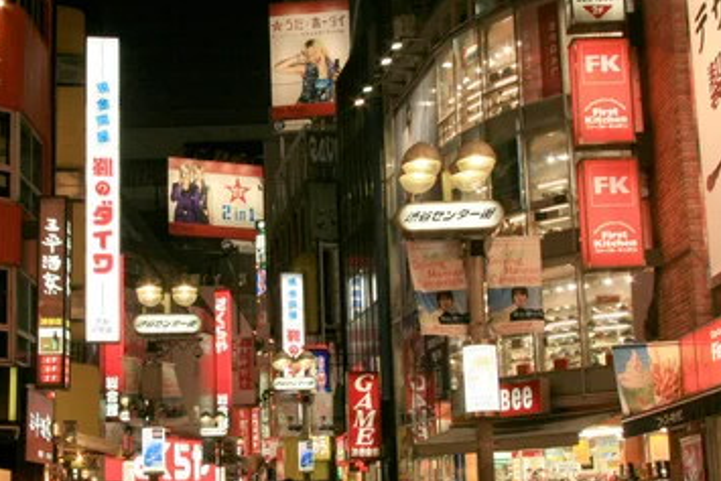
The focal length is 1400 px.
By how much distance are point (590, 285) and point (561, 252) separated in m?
1.00

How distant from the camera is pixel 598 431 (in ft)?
110

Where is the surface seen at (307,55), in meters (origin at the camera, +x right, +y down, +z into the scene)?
(-2.22, -7.77, 59.01)

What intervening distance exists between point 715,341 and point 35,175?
53.5 feet

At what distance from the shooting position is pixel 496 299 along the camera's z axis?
18719 mm

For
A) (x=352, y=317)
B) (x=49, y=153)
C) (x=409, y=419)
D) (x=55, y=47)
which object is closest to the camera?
(x=49, y=153)

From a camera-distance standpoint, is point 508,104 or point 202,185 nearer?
point 508,104

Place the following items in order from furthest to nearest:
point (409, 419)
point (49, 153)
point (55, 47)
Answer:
point (409, 419), point (55, 47), point (49, 153)

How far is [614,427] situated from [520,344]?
3598mm

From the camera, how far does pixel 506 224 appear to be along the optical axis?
35250mm

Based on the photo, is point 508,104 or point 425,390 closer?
point 508,104

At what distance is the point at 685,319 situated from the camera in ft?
65.8

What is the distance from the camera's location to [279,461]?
7131 cm

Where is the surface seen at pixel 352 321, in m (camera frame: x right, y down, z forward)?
(-0.34, 3.32, 57.42)

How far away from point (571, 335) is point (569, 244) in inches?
88.0

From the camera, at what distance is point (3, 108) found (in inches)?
1053

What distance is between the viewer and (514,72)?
116 ft

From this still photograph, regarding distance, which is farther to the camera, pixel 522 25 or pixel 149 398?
pixel 149 398

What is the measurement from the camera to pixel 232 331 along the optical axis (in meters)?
62.2

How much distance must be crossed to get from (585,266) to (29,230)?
478 inches

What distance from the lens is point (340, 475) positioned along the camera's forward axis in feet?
209

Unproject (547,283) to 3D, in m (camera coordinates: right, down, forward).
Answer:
(4.52, 1.04, 34.43)

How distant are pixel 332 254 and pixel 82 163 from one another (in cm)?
2902
